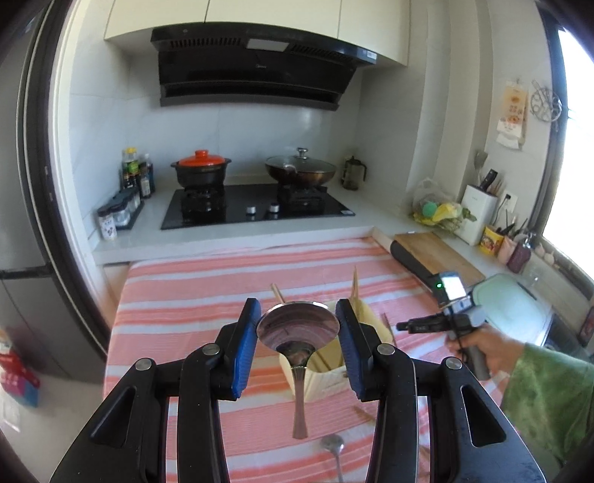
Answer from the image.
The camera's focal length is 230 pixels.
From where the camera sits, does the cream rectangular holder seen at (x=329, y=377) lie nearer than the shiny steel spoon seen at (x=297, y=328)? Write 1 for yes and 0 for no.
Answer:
0
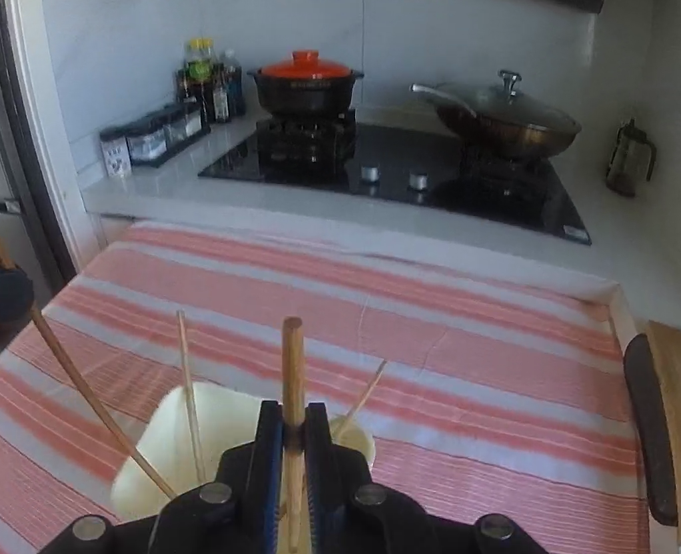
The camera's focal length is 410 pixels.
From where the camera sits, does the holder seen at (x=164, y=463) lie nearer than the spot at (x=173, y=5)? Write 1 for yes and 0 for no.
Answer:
1
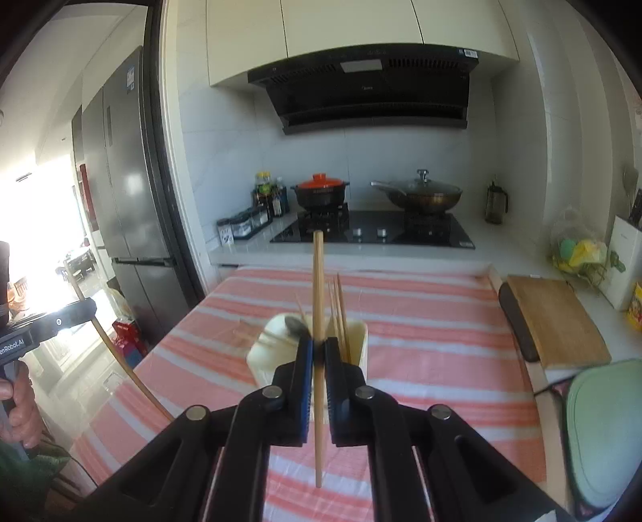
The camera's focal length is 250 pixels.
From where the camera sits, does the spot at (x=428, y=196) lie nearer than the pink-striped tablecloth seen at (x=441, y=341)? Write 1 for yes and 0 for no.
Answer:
0
